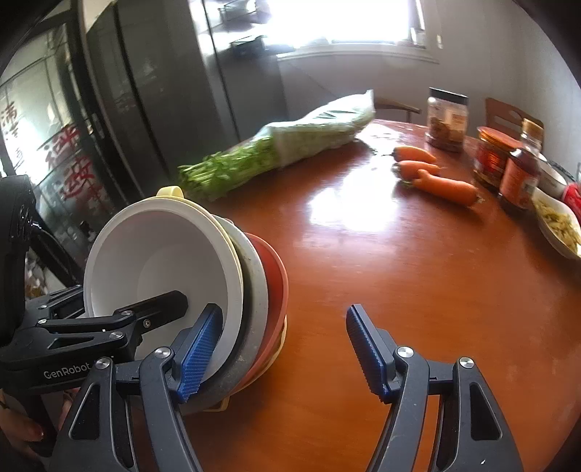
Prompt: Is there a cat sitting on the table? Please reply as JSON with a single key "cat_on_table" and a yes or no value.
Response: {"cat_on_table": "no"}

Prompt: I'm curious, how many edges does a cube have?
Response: Twelve edges

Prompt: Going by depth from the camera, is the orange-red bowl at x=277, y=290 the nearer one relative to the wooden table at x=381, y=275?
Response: yes

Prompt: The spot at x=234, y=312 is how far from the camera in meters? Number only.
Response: 0.100

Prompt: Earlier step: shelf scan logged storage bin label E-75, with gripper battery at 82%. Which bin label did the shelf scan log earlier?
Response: Bin label E-75

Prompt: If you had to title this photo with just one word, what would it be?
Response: Kitchenware

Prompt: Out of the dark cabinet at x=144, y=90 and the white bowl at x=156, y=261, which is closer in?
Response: white bowl

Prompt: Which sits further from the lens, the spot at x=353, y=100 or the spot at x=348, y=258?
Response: spot at x=353, y=100

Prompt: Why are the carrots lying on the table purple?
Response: The carrots on the table are actually orange, not purple.

